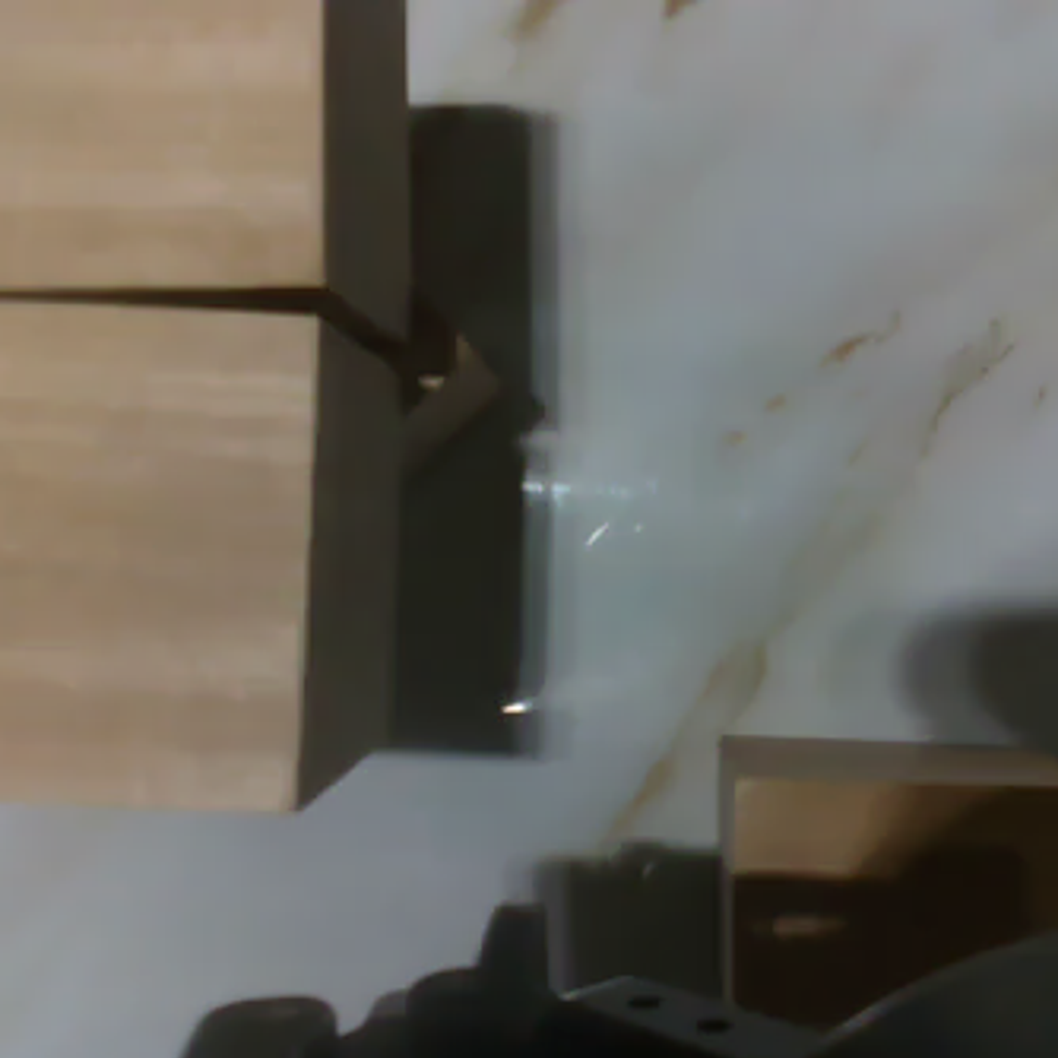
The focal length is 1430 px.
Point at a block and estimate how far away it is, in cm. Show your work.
Location: (109, 473)
Edge pixels: (88, 801), (110, 307)
Size in the image = sqrt((110 - 88)^2 + (801 - 307)^2) = 494 px
Physical size: about 5.4 cm
Distance from the camera = focal length * physical size / size in the image = 1430 * 5.4 / 494 = 15.6 cm
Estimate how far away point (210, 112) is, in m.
0.156
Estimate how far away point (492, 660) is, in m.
0.269
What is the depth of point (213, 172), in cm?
15.6
